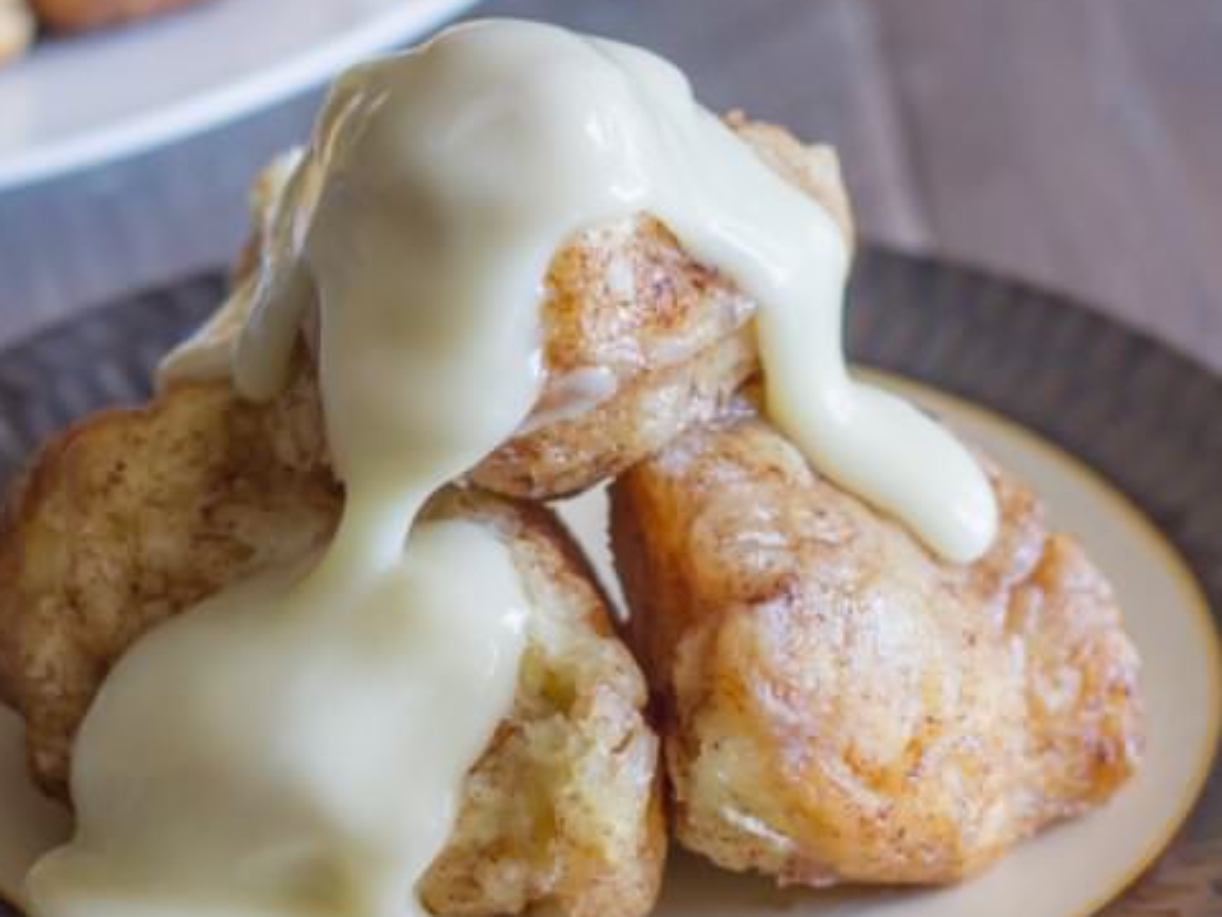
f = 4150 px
Operator: What's the camera depth reading for the stacked bread pieces at (711, 576) in centimeters?
Robot: About 43.9 cm from the camera.
